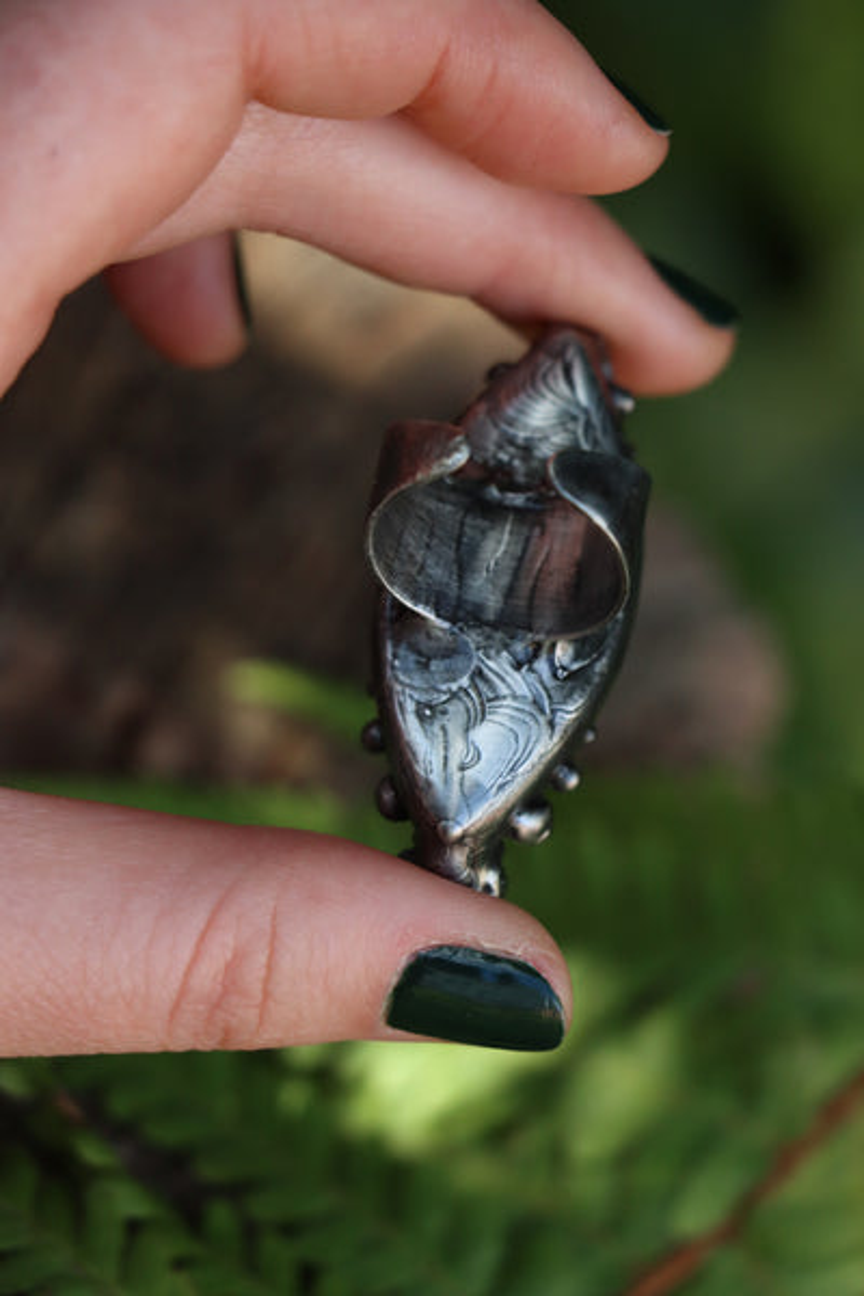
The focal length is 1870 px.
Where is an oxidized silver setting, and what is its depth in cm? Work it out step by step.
Position in the image: (502, 601)
Endpoints: (450, 878), (554, 329)
Size in the image = sqrt((554 - 450)^2 + (878 - 329)^2) = 559 px
Physical size: about 4.9 cm
Depth = focal length * physical size / size in the image = 1870 * 4.9 / 559 = 16.4 cm
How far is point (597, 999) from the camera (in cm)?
22.2
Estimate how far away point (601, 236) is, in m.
0.20
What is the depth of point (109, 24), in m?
0.14
